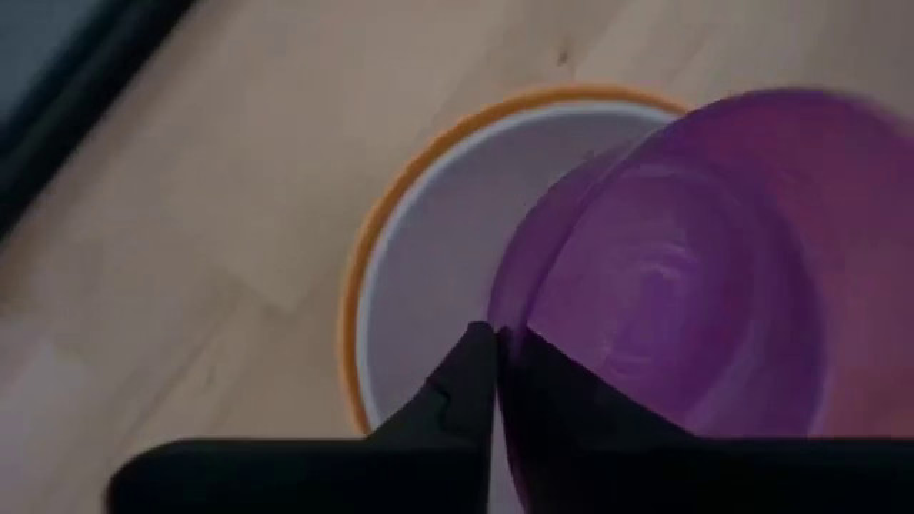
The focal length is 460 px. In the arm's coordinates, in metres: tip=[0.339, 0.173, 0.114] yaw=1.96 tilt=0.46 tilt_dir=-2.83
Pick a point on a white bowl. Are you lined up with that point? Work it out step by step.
White bowl: at (430, 243)
Going straight down, the gripper lands at: (474, 326)
Gap right in the image ≈ -0.018 m
Gap up in the image ≈ 0.031 m
Image right, in the arm's axes = (cos(yaw), sin(yaw)) = (cos(1.96), sin(1.96)) = (-0.379, 0.925)
Image up, in the arm's axes = (-sin(yaw), cos(yaw)) = (-0.925, -0.379)
Move = gap right × image right + gap up × image up = -0.018 × (-0.379, 0.925) + 0.031 × (-0.925, -0.379) = (-0.022, -0.028) m
Target = tip + move = (0.339, 0.173) + (-0.022, -0.028) = (0.317, 0.145) m
Distance to move = √((-0.022)² + (-0.028)²) = 0.036 m
Lined up (within 0.02 m)? 0.036 ≥ 0.02, so no
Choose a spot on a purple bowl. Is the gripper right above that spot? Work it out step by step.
Purple bowl: at (671, 271)
Going straight down, the gripper lands at: (474, 326)
Gap right in the image ≈ 0.051 m
Gap up in the image ≈ 0.019 m
Image right, in the arm's axes = (cos(yaw), sin(yaw)) = (cos(1.96), sin(1.96)) = (-0.379, 0.925)
Image up, in the arm's axes = (-sin(yaw), cos(yaw)) = (-0.925, -0.379)
Move = gap right × image right + gap up × image up = 0.051 × (-0.379, 0.925) + 0.019 × (-0.925, -0.379) = (-0.037, 0.040) m
Target = tip + move = (0.339, 0.173) + (-0.037, 0.040) = (0.302, 0.213) m
Distance to move = √((-0.037)² + 0.040²) = 0.054 m
Lined up (within 0.02 m)? 0.054 ≥ 0.02, so no
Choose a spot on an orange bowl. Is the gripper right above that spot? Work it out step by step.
Orange bowl: at (374, 230)
Going straight down, the gripper lands at: (474, 326)
Gap right in the image ≈ -0.037 m
Gap up in the image ≈ 0.034 m
Image right, in the arm's axes = (cos(yaw), sin(yaw)) = (cos(1.96), sin(1.96)) = (-0.379, 0.925)
Image up, in the arm's axes = (-sin(yaw), cos(yaw)) = (-0.925, -0.379)
Move = gap right × image right + gap up × image up = -0.037 × (-0.379, 0.925) + 0.034 × (-0.925, -0.379) = (-0.017, -0.047) m
Target = tip + move = (0.339, 0.173) + (-0.017, -0.047) = (0.322, 0.126) m
Distance to move = √((-0.017)² + (-0.047)²) = 0.050 m
Lined up (within 0.02 m)? 0.050 ≥ 0.02, so no
